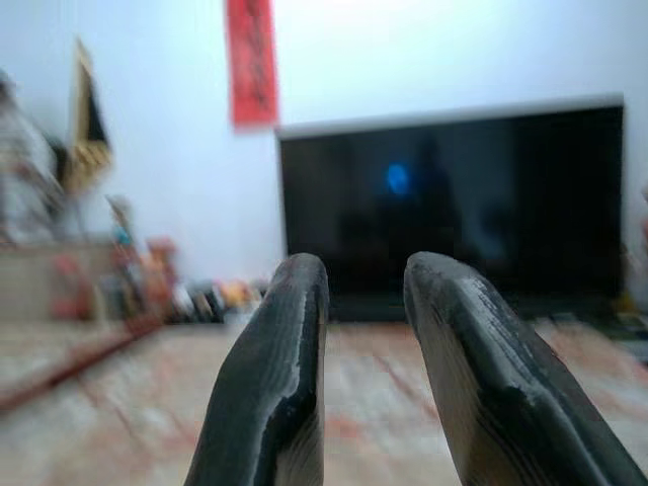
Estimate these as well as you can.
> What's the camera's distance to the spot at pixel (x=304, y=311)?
70 mm
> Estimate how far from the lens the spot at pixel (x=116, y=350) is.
907 mm
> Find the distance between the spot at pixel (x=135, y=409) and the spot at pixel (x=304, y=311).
613 mm
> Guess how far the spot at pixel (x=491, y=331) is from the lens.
64 mm
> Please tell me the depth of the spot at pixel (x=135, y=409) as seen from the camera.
575 mm
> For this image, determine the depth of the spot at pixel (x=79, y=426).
538 mm
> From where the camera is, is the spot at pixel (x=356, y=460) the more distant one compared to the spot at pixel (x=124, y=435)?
No
